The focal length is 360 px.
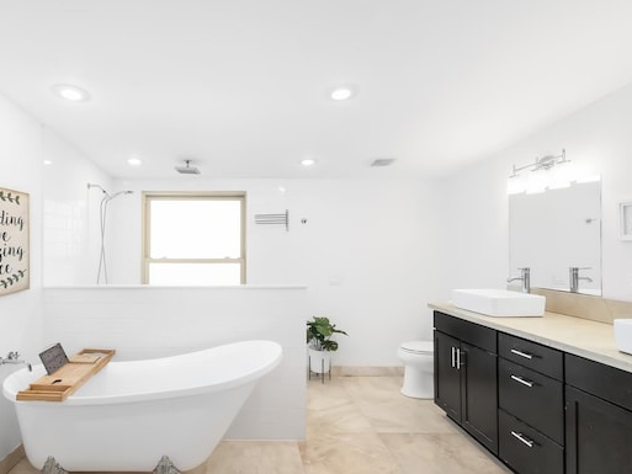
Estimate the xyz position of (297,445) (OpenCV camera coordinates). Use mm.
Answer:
(-133, 1452, 2466)

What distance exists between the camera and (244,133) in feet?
8.79

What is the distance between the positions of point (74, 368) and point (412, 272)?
10.9ft

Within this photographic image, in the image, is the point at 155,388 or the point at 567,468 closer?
the point at 567,468

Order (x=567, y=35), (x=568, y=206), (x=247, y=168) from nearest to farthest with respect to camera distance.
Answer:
1. (x=567, y=35)
2. (x=568, y=206)
3. (x=247, y=168)

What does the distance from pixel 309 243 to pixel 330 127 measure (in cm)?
175

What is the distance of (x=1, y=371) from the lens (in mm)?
2019

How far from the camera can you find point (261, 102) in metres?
2.16

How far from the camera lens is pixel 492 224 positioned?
338 centimetres

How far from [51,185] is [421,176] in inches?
137

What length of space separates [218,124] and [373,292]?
99.9 inches

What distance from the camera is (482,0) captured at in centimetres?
136

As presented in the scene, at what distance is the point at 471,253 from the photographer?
3.72 m

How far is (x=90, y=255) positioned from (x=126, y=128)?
1464mm

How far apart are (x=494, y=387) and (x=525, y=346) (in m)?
0.41

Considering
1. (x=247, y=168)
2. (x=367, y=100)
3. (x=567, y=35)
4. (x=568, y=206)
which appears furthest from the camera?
(x=247, y=168)

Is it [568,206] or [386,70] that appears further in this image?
[568,206]

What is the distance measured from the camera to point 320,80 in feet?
6.26

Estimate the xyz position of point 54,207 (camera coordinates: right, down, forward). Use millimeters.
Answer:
(-1964, -222, 2614)

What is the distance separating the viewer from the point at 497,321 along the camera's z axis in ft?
7.41

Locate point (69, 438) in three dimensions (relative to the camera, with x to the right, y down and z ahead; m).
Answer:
(-1.24, 1.01, 1.72)

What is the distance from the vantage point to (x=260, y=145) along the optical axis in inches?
117

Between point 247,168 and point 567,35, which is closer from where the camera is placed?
point 567,35
